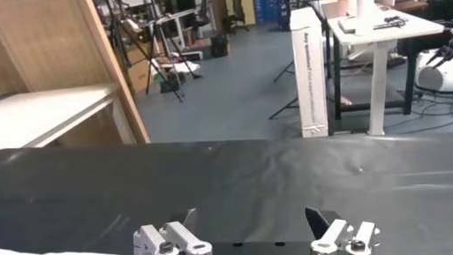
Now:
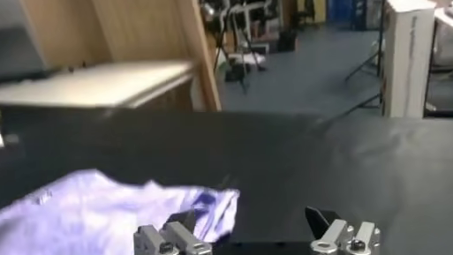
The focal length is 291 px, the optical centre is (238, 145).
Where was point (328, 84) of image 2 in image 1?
[259, 87]
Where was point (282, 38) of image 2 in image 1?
[214, 44]
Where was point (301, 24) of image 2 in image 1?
[233, 27]
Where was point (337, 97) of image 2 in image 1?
[268, 99]
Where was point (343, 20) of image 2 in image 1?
[271, 22]
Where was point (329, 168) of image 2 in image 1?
[206, 197]
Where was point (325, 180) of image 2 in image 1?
[199, 210]
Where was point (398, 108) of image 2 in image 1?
[306, 112]
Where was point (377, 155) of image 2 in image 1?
[246, 180]
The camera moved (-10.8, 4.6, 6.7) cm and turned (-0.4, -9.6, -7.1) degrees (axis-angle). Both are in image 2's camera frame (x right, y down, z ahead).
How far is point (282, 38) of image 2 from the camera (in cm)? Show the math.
Same point in image 1: (214, 44)
Lens distortion: small
Corrected for the turn = (214, 44) rotated by (0.4, 9.6, 7.1) degrees = (276, 42)
Parallax in x = 276 − 282 = -6 px, too small to triangulate
Depth by eye ≈ 501.5 cm
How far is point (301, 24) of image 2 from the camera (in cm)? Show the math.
Same point in image 1: (233, 27)
Lens distortion: small
Corrected for the turn = (233, 27) rotated by (0.4, 9.6, 7.1) degrees = (297, 26)
Parallax in x = 297 − 301 = -4 px, too small to triangulate
Depth by eye ≈ 665.3 cm
